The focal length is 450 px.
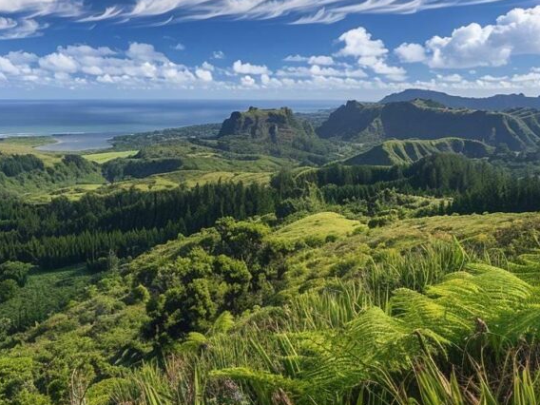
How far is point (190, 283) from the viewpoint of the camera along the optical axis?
24.3 meters

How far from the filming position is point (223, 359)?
4459 millimetres

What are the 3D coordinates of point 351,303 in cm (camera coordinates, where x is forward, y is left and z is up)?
(523, -84, -108)

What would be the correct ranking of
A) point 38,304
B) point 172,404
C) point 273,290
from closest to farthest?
point 172,404 < point 273,290 < point 38,304

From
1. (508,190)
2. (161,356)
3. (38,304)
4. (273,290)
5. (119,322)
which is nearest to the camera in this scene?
(161,356)

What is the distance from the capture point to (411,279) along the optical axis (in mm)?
6477

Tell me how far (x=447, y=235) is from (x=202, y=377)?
2029 cm

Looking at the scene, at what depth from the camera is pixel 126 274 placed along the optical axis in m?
65.8

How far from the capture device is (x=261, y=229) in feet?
114

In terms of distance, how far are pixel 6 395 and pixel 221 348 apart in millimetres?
25541

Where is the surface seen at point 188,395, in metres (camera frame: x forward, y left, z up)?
(3.48, 0.63, -1.42)

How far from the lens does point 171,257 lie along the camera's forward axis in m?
61.4

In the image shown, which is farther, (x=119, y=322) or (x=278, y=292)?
(x=119, y=322)

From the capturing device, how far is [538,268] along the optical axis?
546 cm

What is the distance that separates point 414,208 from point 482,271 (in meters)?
76.8

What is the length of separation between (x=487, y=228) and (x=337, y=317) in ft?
80.8

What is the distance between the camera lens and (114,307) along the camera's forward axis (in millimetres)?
45534

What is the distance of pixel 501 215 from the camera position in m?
45.7

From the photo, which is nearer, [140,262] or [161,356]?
[161,356]

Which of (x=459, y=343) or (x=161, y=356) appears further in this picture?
(x=161, y=356)

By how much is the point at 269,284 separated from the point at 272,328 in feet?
75.6

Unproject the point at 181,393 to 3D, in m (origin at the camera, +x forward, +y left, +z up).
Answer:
(3.60, 0.71, -1.45)

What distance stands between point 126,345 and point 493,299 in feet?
89.4
